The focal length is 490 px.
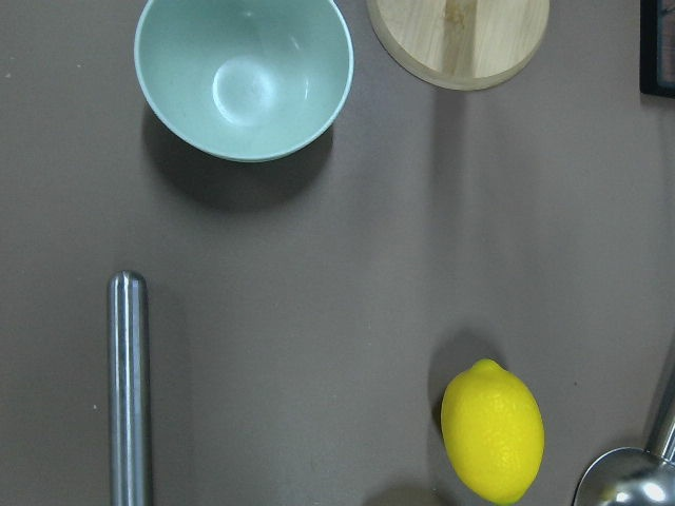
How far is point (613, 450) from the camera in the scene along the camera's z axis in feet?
1.22

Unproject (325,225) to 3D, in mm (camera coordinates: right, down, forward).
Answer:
(-10, -19, 358)

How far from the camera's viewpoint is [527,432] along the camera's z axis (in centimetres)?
30.2

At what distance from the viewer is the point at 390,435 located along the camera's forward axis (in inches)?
13.77

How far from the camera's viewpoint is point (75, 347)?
326 mm

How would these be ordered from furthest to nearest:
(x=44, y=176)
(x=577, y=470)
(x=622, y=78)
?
(x=622, y=78) > (x=577, y=470) > (x=44, y=176)

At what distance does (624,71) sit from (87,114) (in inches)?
16.67

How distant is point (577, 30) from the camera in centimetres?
40.3

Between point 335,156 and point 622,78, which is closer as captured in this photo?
point 335,156

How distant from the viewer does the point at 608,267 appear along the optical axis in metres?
0.39

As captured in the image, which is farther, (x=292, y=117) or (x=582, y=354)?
(x=582, y=354)

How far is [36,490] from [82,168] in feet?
0.71

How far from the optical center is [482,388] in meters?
0.31

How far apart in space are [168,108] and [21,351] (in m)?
0.19

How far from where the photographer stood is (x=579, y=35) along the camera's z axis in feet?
1.32

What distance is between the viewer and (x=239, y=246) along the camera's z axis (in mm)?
348

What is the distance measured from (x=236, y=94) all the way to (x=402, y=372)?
23.5cm

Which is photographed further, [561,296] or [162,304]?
[561,296]

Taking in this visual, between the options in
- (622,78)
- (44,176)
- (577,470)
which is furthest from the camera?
(622,78)

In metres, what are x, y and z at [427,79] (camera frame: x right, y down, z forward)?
(0.069, -0.133, 0.378)

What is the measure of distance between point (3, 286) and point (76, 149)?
0.10 m

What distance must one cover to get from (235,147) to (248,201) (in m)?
0.04

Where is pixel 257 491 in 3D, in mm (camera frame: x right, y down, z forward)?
(-55, 165, 334)
